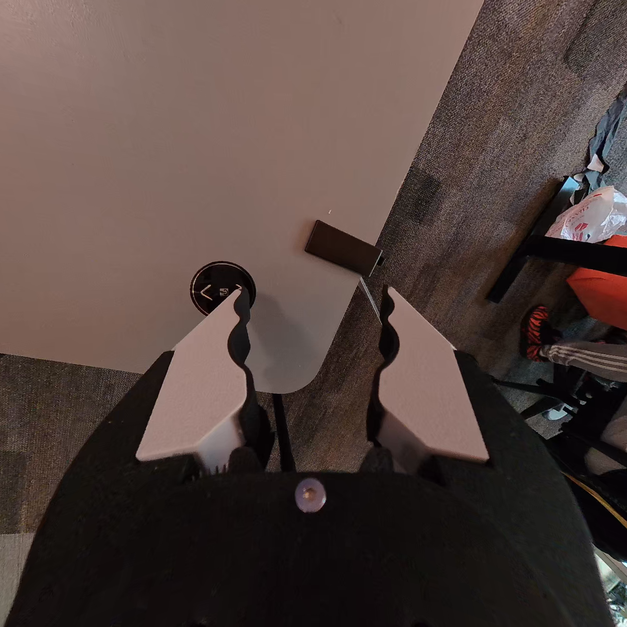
What's the camera's distance to the surface at [470, 421] in metres? Number only. 0.067
distance camera the surface at [474, 290]
In metres, please. Number only. 1.203
Report the depth value at the surface at [181, 290]. In metres, please. Number only. 0.147
